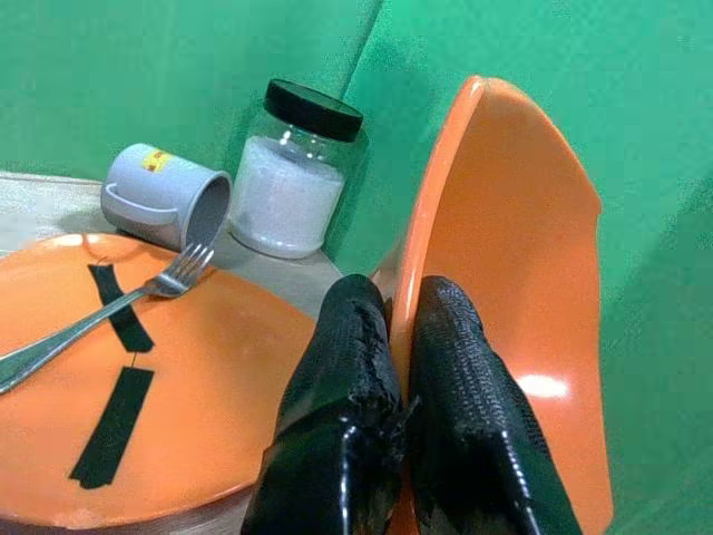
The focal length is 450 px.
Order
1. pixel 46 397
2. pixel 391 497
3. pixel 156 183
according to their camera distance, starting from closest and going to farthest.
pixel 391 497
pixel 46 397
pixel 156 183

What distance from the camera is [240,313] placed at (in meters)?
0.339

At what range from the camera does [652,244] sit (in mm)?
271

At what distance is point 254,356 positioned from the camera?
0.307 meters

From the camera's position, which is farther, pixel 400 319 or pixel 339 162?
pixel 339 162

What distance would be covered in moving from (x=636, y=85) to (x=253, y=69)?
0.331 metres

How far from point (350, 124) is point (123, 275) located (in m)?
0.228

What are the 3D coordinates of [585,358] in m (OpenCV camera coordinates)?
(0.109, 0.045, 0.216)

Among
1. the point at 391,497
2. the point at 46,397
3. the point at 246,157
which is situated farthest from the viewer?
the point at 246,157

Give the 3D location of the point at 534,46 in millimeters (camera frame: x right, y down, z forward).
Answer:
(130, -161, 331)

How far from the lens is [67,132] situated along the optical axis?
396 millimetres

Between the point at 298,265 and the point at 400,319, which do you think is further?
the point at 298,265

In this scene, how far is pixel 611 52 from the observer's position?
0.962 ft

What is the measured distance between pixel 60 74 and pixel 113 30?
56 millimetres

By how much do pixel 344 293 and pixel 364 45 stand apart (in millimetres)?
450

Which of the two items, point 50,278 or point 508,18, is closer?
point 50,278

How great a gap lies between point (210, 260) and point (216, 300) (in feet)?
0.127

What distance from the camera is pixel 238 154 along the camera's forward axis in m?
0.476

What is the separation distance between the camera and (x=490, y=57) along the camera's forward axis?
359 millimetres

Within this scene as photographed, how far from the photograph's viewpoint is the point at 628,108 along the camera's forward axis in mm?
284

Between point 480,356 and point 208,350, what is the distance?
0.867 feet

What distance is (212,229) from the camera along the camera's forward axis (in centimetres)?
39.7

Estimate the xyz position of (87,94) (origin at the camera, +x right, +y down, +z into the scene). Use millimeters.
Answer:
(-235, -147, 388)
